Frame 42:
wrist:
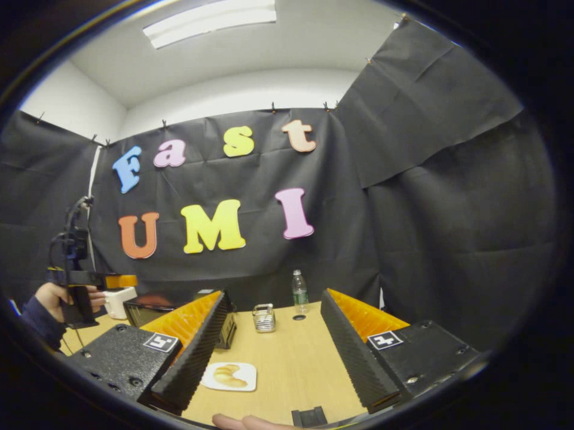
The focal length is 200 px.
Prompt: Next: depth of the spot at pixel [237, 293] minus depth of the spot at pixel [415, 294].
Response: 261 millimeters

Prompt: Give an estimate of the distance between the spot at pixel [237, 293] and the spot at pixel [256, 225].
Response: 431 millimeters

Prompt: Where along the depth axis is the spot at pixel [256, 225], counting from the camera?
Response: 1038 millimeters

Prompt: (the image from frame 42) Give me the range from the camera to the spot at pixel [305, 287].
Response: 747 millimeters

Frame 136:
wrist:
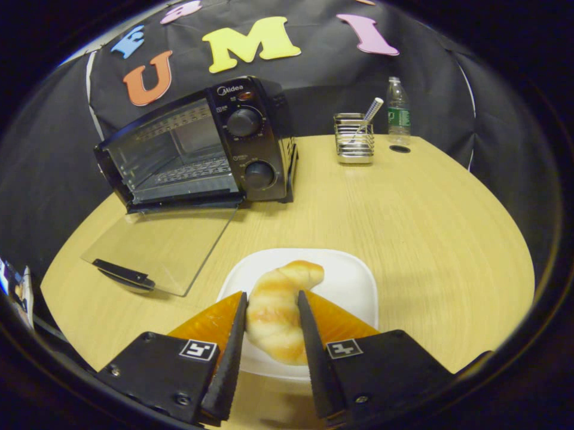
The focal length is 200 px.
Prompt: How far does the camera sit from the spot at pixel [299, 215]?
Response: 246 millimeters

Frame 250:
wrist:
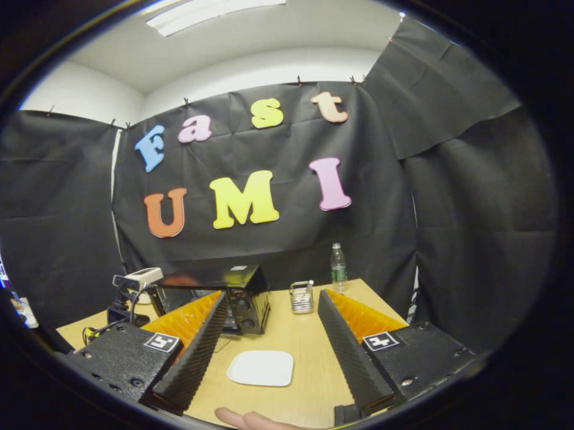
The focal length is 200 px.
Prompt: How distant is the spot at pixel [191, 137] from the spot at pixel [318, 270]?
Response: 1202 millimeters

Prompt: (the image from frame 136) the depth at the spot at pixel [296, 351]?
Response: 84 millimeters

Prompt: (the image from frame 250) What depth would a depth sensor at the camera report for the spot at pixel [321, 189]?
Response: 953 millimeters

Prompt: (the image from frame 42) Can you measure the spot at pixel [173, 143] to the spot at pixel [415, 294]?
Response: 1792 millimeters

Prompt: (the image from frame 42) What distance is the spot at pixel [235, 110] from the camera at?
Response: 1279 millimeters

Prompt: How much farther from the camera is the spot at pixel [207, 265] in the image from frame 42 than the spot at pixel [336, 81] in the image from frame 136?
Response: 468 millimeters

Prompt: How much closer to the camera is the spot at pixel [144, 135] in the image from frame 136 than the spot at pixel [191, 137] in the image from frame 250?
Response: 802 millimeters

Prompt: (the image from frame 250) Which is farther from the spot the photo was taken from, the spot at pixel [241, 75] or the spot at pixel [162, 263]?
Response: The spot at pixel [241, 75]

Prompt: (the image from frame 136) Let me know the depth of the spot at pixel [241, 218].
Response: 262 millimeters

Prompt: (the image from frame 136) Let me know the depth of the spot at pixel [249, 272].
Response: 172 millimeters

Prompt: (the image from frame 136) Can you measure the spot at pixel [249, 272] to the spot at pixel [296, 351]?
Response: 102 millimeters

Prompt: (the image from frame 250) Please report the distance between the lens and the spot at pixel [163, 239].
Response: 991 millimeters

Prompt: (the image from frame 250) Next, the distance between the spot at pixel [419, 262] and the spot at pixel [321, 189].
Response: 686 millimeters

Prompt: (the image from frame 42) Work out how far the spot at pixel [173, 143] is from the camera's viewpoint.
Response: 1130 millimeters

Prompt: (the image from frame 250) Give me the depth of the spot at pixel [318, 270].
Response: 915 millimeters

